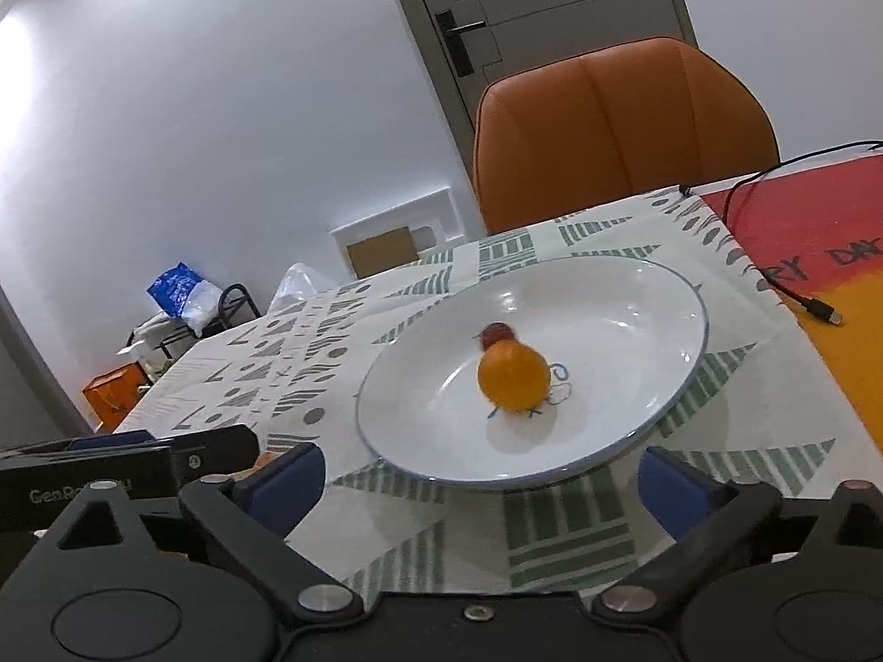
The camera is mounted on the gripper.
> Relative to the plate seen at 637,297, is steering to the right a move away from or toward it?
Options: away from | toward
toward
> Which half of the photo, left or right, would you crop off to get rid of the part of the plate seen at 637,297?
Options: right | left
right
